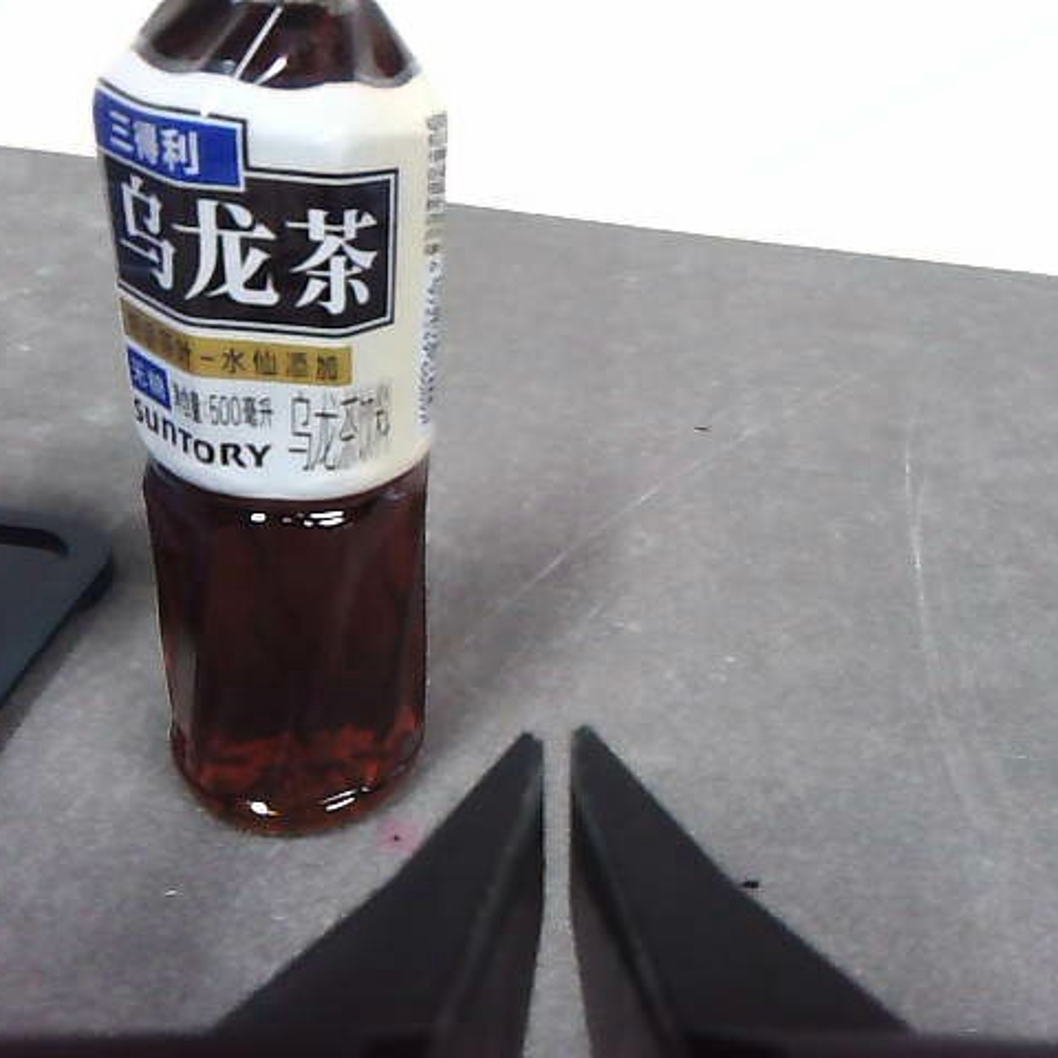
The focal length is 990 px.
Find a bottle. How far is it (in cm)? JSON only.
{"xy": [274, 131], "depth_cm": 15.3}
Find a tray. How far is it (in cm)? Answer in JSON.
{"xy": [9, 574], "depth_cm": 30.4}
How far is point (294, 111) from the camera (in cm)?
15.3
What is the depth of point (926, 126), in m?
0.630
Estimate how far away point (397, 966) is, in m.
0.074
